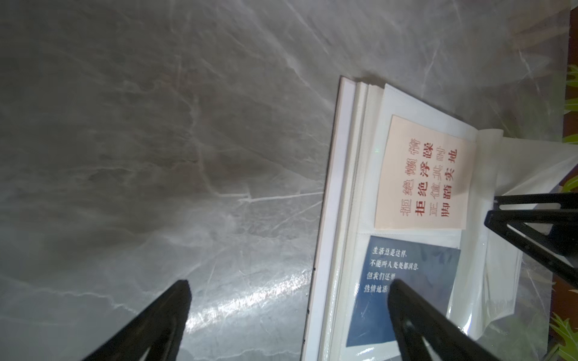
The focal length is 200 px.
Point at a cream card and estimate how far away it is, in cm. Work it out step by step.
Pixel: (428, 158)
Edge pixels: (419, 228), (432, 130)
Span in the image = √((432 − 419)² + (228 − 130)²) = 99 px
Physical span ≈ 9.6 cm
Distance from the camera = focal length × physical span / span in the image = 200 × 9.6 / 99 = 19.4 cm
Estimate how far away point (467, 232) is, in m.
0.248
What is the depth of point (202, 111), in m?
0.126
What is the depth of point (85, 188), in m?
0.106
